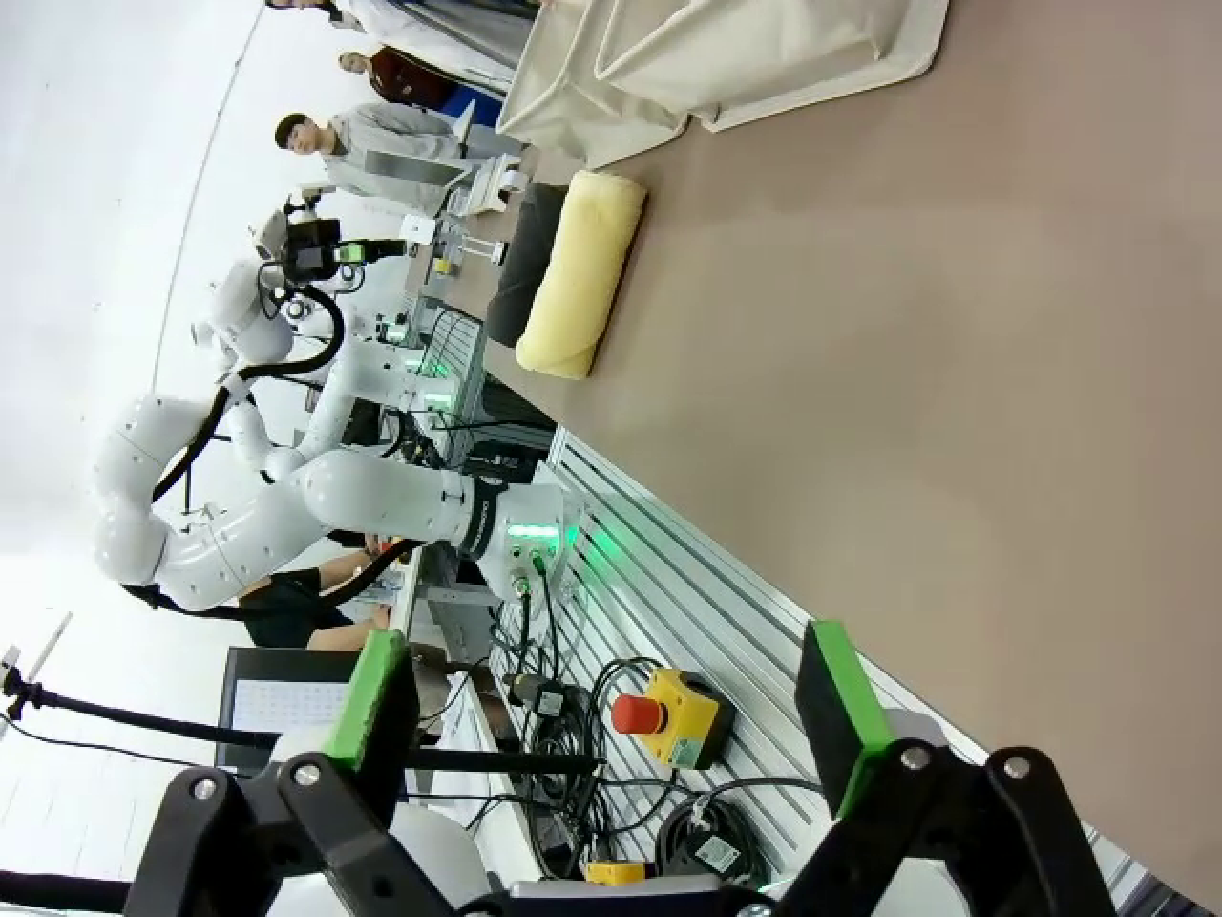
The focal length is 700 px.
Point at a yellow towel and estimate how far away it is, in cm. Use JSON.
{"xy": [600, 214], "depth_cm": 64.2}
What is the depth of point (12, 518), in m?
3.97
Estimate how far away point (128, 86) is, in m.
3.66
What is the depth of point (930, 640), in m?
0.29
